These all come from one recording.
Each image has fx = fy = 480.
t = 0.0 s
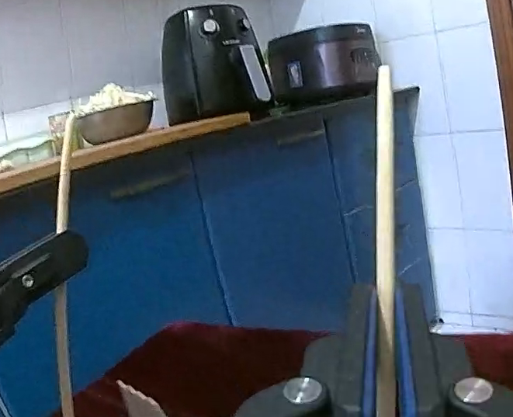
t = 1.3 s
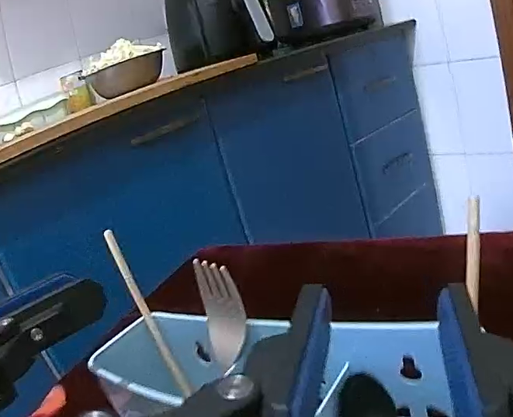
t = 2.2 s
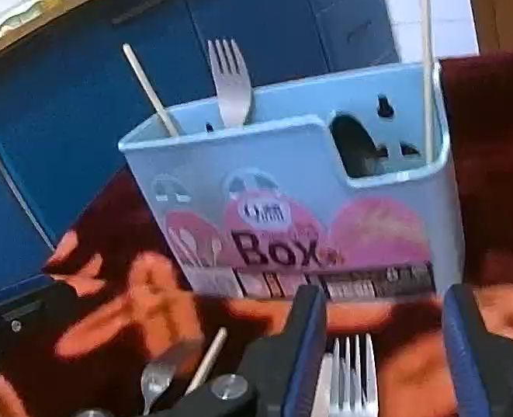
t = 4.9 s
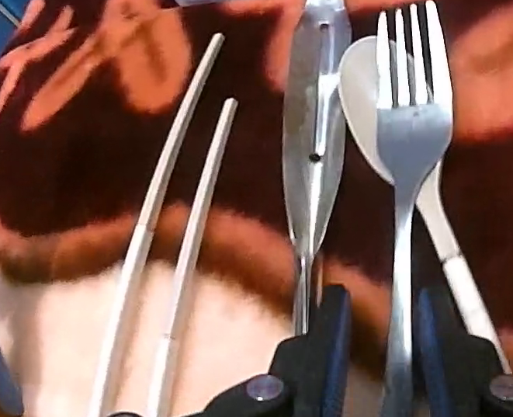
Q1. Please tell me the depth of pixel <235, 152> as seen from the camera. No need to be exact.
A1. 17 cm

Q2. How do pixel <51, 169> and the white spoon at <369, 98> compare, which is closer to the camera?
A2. the white spoon at <369, 98>

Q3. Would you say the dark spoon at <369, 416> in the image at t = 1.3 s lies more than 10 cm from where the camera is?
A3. yes

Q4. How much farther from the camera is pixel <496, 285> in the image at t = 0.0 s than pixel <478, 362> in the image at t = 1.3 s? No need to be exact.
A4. 122 cm

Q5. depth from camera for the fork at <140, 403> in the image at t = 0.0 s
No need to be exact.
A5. 17 cm

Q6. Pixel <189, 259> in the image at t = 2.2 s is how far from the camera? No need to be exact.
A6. 31 cm

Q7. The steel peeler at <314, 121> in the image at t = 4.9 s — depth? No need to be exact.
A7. 15 cm

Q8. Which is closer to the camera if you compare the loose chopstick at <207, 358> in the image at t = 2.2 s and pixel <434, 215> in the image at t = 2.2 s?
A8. pixel <434, 215> in the image at t = 2.2 s

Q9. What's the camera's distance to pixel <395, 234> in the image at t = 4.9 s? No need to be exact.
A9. 12 cm

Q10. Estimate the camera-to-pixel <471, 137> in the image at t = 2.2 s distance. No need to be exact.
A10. 34 cm

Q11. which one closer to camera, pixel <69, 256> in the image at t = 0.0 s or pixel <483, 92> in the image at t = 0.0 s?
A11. pixel <69, 256> in the image at t = 0.0 s

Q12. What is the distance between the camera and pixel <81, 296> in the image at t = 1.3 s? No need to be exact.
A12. 19 cm

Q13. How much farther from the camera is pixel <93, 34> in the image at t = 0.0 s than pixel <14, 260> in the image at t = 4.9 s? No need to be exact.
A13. 97 cm

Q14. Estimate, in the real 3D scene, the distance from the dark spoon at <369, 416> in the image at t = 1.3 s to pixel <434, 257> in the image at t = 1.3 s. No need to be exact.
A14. 26 cm

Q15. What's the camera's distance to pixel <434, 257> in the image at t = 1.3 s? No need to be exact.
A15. 42 cm

